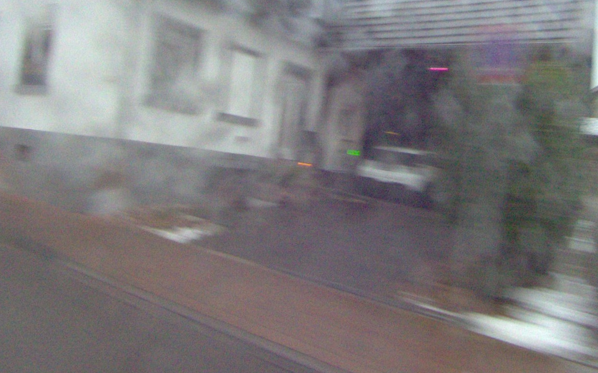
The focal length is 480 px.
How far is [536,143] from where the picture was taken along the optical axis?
4.64m

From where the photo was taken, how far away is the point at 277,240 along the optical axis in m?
7.96

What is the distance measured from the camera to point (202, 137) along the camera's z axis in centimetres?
1011

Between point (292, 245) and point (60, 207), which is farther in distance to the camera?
point (60, 207)

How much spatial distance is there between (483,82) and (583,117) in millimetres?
1406

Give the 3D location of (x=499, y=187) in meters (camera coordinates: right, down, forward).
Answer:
(2.07, 0.01, 4.82)

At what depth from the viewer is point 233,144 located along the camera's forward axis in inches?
426

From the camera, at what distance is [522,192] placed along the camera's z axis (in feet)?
15.4

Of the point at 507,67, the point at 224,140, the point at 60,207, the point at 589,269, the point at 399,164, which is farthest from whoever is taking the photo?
the point at 399,164

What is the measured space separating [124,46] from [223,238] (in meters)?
3.70

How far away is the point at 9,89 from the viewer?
400 inches

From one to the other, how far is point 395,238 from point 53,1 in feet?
25.1

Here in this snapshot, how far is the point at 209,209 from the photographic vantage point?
9911 mm

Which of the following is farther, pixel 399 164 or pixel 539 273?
pixel 399 164

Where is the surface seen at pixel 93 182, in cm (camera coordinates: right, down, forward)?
(-339, -7, 822)

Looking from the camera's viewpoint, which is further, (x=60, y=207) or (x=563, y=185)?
(x=60, y=207)

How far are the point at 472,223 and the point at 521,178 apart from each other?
2.32 ft

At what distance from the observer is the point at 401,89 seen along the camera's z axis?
17.4 metres

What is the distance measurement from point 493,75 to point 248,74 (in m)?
7.30

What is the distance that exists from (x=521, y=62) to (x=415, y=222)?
5694 mm

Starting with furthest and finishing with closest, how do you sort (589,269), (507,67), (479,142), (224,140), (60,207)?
(224,140) → (60,207) → (589,269) → (479,142) → (507,67)

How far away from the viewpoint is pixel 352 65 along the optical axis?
1286 centimetres

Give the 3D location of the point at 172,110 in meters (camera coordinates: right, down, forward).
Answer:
(-2.42, -1.43, 9.41)
